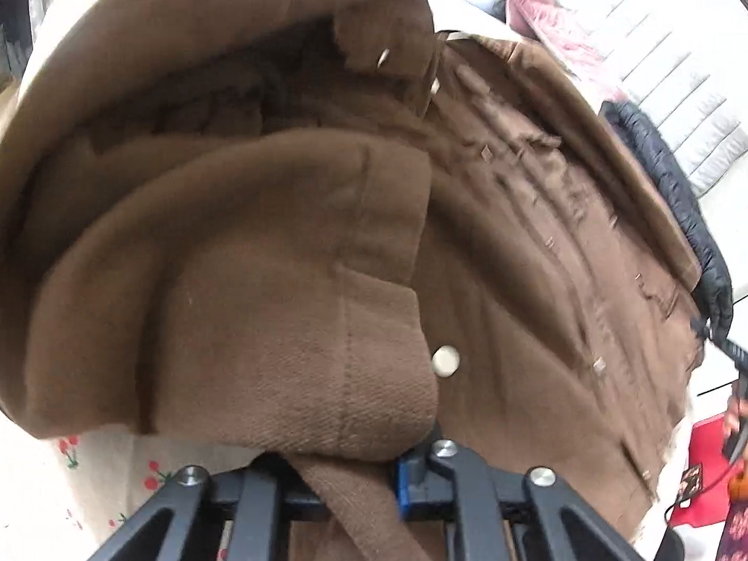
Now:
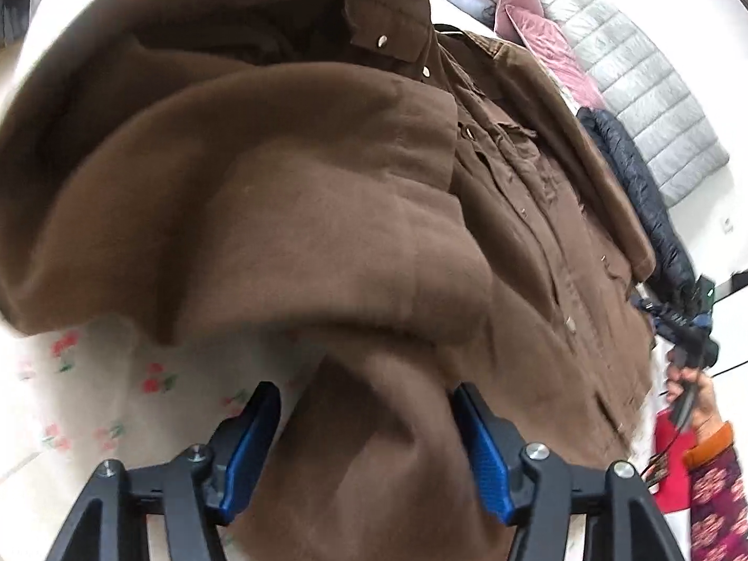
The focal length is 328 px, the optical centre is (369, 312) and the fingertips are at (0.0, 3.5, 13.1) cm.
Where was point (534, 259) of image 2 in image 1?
[557, 298]
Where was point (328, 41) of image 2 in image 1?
[323, 59]
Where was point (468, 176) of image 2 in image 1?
[483, 211]
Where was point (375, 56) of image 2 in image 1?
[375, 79]
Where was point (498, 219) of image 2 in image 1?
[518, 257]
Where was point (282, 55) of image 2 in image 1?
[268, 88]
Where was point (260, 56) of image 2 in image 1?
[239, 97]
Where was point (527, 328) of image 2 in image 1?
[546, 385]
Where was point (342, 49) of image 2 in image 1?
[339, 69]
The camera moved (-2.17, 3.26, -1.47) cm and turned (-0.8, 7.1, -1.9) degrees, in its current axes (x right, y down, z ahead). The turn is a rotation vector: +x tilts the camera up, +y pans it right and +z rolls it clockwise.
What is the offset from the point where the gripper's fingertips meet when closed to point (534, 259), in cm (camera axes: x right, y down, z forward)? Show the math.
Same point in image 1: (557, 298)
Lens distortion: too large to triangulate
Depth by eye ~ 22.1 cm
Right of the camera ~ 12.4 cm
Down from the camera ~ -4.0 cm
Offset = (right, down, depth) - fingertips = (12.4, -4.0, 22.1) - (0.0, 3.5, 13.1) = (12.4, -7.5, 9.0) cm
Is that point where the fingertips would close? no
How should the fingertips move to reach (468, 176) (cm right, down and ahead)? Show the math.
Same point in image 1: (483, 211)
Lens distortion: too large to triangulate
Depth by eye ~ 20.8 cm
Right of the camera ~ 7.0 cm
Down from the camera ~ -9.6 cm
Offset = (right, down, depth) - fingertips = (7.0, -9.6, 20.8) - (0.0, 3.5, 13.1) = (7.0, -13.1, 7.7) cm
Is that point where the fingertips would close? no
